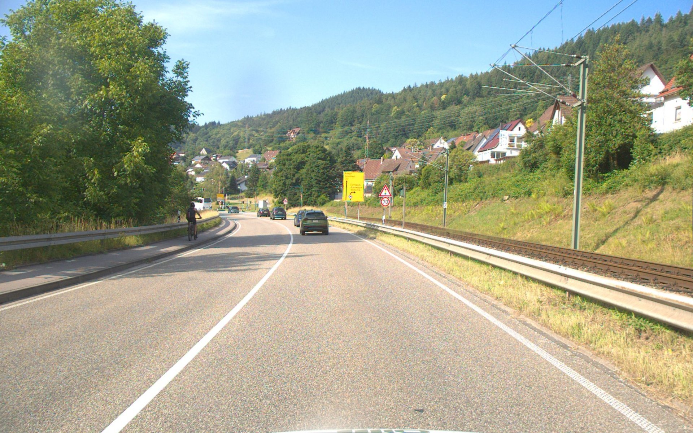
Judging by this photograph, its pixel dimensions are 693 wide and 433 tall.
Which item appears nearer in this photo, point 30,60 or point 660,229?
point 30,60

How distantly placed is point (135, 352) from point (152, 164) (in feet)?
66.2

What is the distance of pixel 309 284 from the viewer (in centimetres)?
1162

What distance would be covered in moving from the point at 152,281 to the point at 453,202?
62278 millimetres

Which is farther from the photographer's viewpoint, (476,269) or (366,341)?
(476,269)

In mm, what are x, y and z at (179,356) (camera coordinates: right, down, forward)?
(-1735, 1377, 5858)

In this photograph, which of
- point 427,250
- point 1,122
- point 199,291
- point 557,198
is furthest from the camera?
point 557,198

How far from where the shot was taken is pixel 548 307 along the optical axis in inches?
310

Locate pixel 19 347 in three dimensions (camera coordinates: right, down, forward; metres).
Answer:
(-3.57, 1.38, 6.26)

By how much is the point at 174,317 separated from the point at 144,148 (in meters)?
18.0

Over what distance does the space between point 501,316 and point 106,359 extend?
5.10m

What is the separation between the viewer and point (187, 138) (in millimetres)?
29818

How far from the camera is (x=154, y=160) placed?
26.6 meters

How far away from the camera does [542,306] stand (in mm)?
8192

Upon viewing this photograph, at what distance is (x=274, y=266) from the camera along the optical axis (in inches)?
602

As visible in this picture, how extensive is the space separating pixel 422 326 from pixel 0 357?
188 inches

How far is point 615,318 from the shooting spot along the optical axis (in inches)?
270

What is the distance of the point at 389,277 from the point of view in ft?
41.3

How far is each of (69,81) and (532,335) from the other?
23.1 m

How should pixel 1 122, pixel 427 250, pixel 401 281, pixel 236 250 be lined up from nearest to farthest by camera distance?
1. pixel 401 281
2. pixel 1 122
3. pixel 427 250
4. pixel 236 250

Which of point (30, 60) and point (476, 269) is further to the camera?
point (30, 60)

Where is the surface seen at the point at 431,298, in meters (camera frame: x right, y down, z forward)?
(1.35, 1.38, 9.90)

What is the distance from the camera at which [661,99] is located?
183ft
